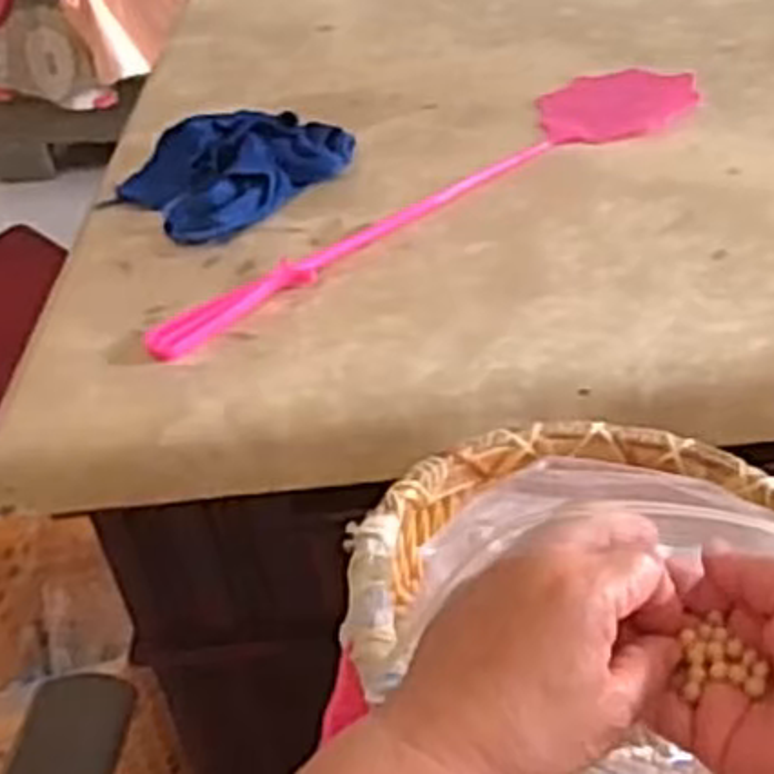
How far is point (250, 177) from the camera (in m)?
0.927
